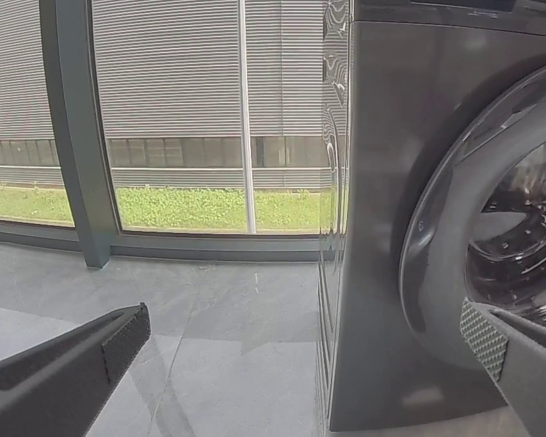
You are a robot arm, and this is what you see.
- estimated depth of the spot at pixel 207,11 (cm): 82.6
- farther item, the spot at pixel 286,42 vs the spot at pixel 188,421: spot at pixel 286,42
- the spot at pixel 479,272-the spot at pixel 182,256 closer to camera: spot at pixel 479,272
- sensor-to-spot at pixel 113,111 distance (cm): 99.0
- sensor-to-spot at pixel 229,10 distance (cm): 82.1
